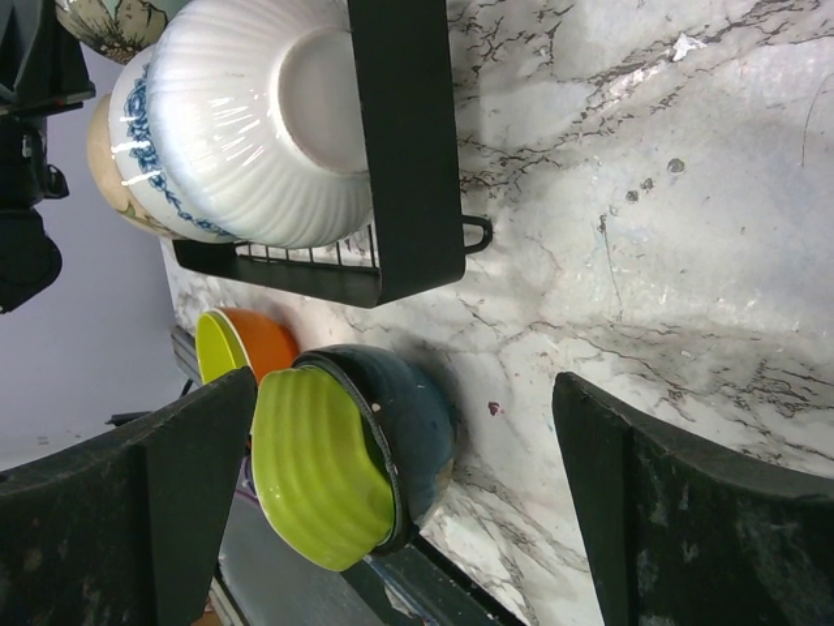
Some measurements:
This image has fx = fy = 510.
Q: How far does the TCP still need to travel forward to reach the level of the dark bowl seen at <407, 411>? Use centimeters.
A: 5.2 cm
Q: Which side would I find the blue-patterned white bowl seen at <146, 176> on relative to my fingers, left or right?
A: left
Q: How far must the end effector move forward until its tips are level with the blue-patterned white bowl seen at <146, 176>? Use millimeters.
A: 150 mm
